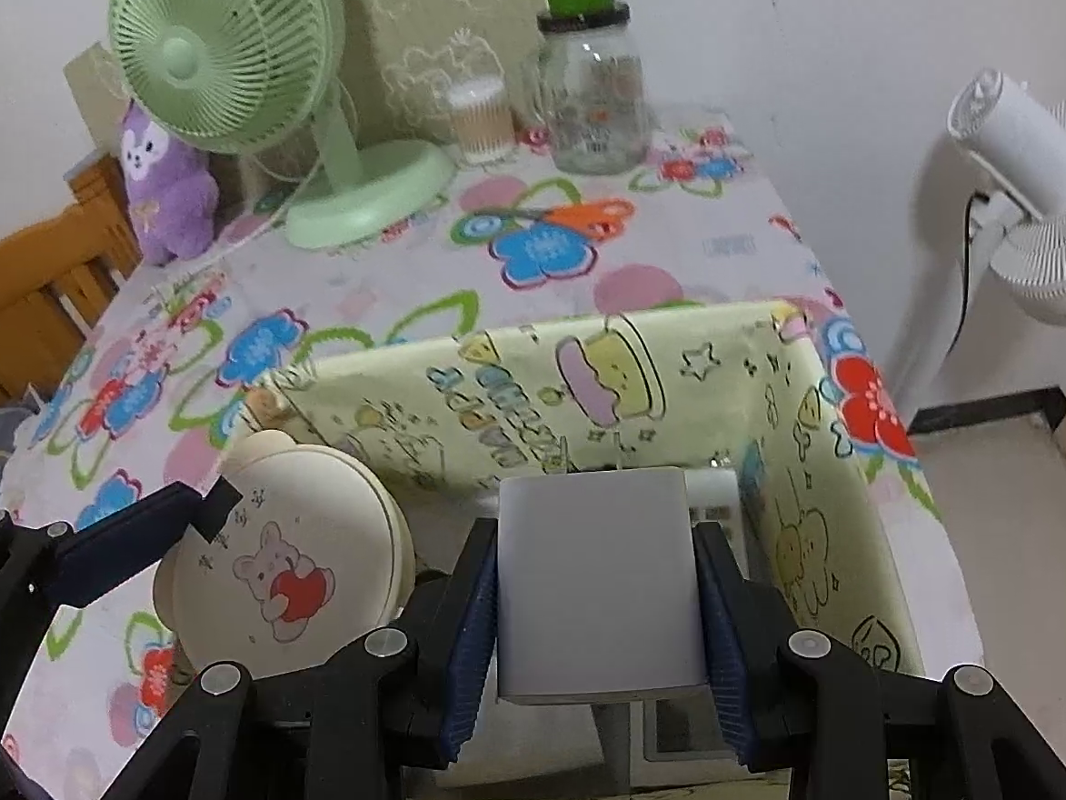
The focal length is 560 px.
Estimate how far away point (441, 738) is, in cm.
6.5
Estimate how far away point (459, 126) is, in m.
0.462
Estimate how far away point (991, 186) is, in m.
0.448
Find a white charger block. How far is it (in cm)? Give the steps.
Pixel: (598, 567)
Edges: (499, 594), (696, 580)
Apparent span = √((696 - 499)² + (594 - 580)²) = 197 px
True span ≈ 3.7 cm
Distance = focal length × true span / apparent span = 560 × 3.7 / 197 = 10.5 cm
